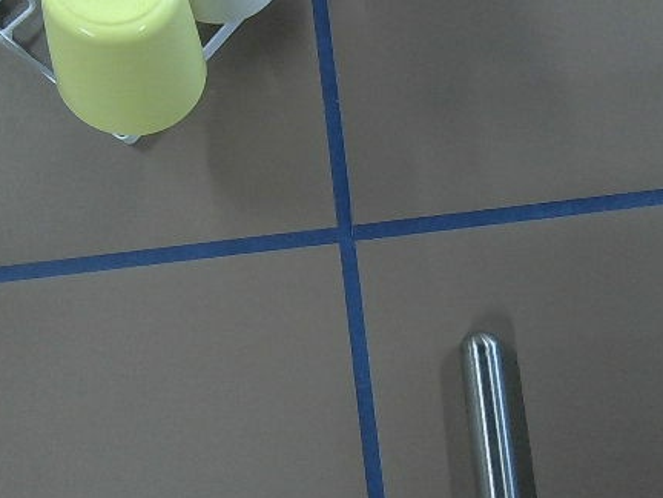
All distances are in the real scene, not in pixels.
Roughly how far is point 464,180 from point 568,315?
0.104 m

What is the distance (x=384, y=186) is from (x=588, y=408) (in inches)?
7.14

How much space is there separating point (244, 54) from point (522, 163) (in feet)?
0.615

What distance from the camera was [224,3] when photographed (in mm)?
354

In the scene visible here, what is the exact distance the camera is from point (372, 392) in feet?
1.417

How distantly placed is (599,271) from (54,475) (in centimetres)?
35.2

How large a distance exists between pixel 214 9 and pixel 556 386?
0.288 m

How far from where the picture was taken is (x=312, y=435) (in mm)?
432

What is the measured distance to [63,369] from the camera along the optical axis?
444 mm

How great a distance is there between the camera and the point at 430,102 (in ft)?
1.455

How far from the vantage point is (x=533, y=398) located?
1.398 feet

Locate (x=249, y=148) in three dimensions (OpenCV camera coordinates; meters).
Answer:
(-0.051, -0.063, 0.448)

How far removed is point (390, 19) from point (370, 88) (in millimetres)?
47

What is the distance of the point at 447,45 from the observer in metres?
0.446

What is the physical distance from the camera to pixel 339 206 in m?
0.442

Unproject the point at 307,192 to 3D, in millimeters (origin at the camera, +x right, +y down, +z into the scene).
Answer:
(-15, -35, 444)

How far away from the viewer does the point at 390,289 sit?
436 millimetres

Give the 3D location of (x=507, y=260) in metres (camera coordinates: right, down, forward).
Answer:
(0.108, 0.007, 0.433)
